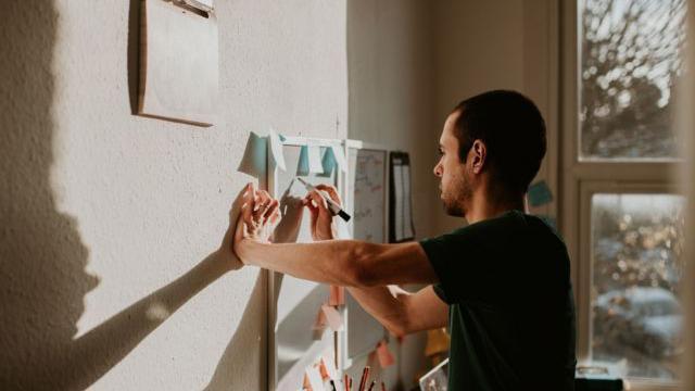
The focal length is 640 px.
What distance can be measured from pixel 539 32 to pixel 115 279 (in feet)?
7.12

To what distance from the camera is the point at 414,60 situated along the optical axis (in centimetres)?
247

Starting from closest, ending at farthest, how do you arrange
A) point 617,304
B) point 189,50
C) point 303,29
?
point 189,50 → point 303,29 → point 617,304

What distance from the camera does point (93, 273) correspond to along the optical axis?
901 millimetres

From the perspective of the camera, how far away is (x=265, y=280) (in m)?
1.39

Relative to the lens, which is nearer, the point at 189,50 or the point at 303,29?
the point at 189,50

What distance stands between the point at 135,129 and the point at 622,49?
2.22 m

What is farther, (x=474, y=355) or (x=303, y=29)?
(x=303, y=29)

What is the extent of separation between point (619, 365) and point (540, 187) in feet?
2.62

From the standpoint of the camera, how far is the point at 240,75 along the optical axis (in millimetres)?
1262

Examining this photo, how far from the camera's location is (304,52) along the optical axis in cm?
156

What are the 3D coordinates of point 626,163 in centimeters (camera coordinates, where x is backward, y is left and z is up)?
(-259, -113, 13)

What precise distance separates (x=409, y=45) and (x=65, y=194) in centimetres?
178

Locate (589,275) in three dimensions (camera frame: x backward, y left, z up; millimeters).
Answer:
(-2629, -993, -328)

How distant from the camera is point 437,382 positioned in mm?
1936

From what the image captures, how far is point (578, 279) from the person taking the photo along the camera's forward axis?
2.63m

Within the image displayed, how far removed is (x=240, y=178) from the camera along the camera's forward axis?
128 cm

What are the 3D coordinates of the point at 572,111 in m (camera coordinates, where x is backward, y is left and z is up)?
(-2.63, -0.93, 0.35)

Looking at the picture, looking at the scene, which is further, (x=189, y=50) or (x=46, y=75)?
(x=189, y=50)

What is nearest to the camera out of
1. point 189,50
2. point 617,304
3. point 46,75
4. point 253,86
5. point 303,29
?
point 46,75

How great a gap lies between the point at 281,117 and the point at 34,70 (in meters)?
0.68

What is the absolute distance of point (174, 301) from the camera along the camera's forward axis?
1085 millimetres

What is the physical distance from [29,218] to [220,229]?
45 cm
